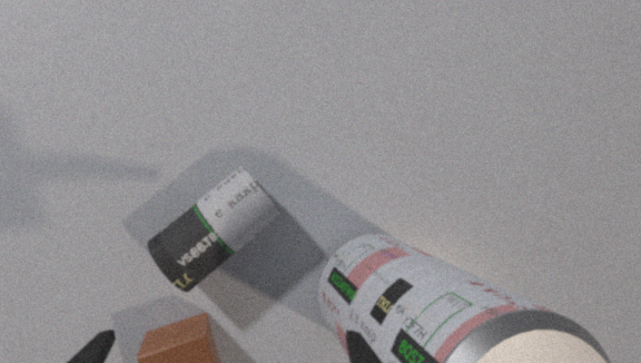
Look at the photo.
Q: Depth of the can @ (464, 337) from the viewer? (in millimetres) Roughly is fine.
A: roughly 121 mm
Q: Tell me the distance from the viewpoint to point (593, 257). (in millimetres) Roughly is fine.
A: roughly 283 mm
Q: Okay, point (580, 319) versus the battery @ (213, 229): which one's closer to the camera?
A: the battery @ (213, 229)
Q: the depth at point (475, 222)? (in millimetres) Roughly is fine.
A: roughly 258 mm
Q: what is distance of point (623, 129) to the camera
(in millimetres) Roughly is fine.
A: roughly 284 mm
Q: Which is at a greater distance from the camera, point (86, 179) or point (503, 9)?
A: point (503, 9)
